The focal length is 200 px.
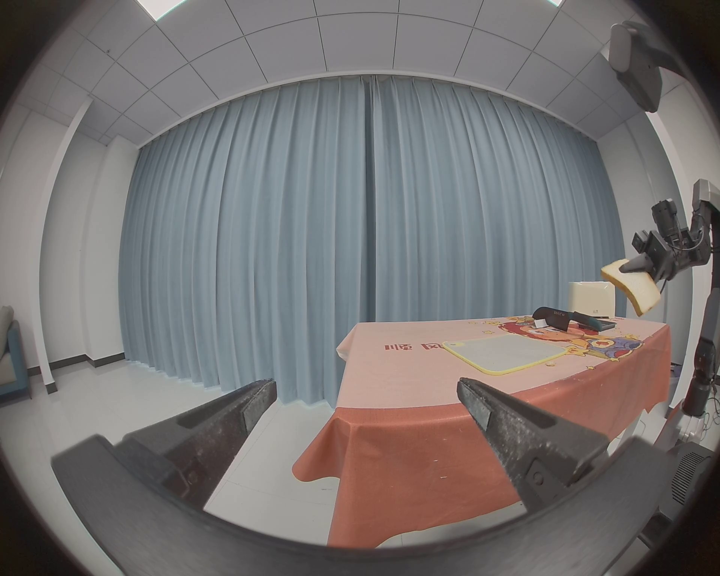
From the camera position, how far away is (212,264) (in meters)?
1.296

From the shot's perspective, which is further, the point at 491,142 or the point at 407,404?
the point at 491,142

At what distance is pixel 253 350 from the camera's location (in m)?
1.284

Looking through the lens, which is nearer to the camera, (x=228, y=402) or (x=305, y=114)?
(x=228, y=402)

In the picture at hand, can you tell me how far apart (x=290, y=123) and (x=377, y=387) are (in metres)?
1.878

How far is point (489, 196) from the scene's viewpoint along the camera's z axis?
3.923 feet

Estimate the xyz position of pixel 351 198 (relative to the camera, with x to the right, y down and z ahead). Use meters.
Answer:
(-0.047, -0.596, 1.235)

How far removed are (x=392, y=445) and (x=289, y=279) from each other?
1256 millimetres

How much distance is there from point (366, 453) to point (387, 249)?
3.781 ft

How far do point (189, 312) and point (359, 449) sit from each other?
1.846 meters

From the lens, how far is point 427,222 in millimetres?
1238

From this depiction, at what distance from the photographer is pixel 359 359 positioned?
39.1 centimetres

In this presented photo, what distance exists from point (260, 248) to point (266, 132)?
1.028m

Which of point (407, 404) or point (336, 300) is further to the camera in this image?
point (336, 300)

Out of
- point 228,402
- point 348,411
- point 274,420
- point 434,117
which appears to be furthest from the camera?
point 434,117

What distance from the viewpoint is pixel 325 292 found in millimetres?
1249

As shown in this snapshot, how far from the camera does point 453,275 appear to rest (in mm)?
1222

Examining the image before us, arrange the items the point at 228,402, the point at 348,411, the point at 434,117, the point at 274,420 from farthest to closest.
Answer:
1. the point at 434,117
2. the point at 274,420
3. the point at 348,411
4. the point at 228,402

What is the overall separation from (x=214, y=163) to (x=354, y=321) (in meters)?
1.827

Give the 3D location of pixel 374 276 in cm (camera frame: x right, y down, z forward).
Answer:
(9.8, -6.7, 121.6)

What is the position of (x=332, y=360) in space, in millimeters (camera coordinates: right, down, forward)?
(-171, 486, 1239)

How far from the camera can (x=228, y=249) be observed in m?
1.293

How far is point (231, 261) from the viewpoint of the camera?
4.240 feet
